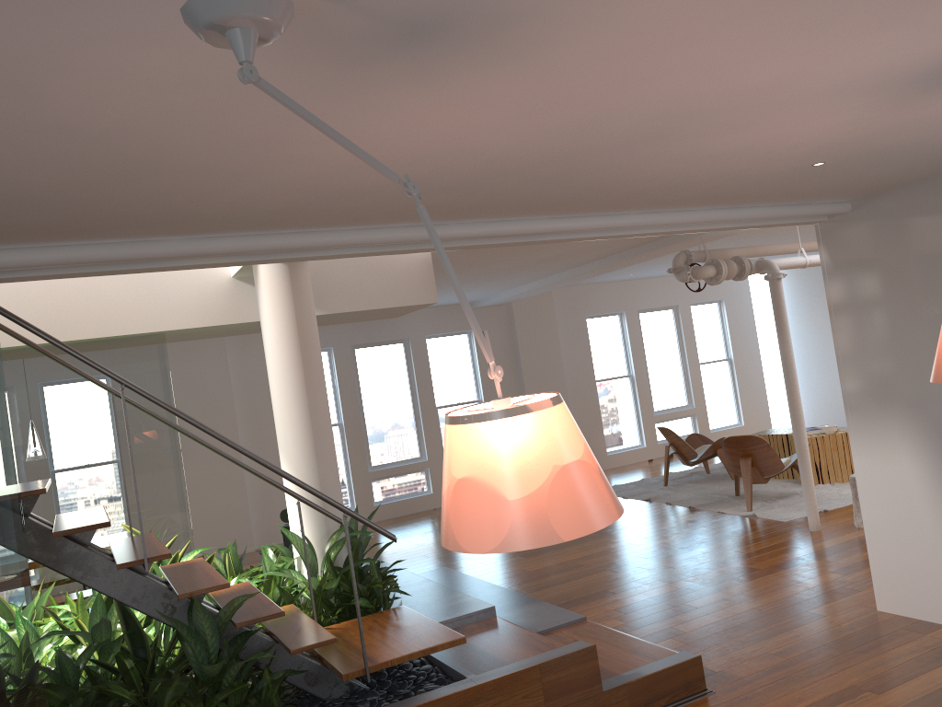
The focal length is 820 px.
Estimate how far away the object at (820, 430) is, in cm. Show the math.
Edges: (806, 431), (838, 429)
Actual size ≈ 35.0 cm
Size in the image = √((838 - 806)² + (431 - 429)²) = 32 px
Distance from the camera = focal length × actual size / size in the image = 820 × 35.0 / 32 = 896.9 cm
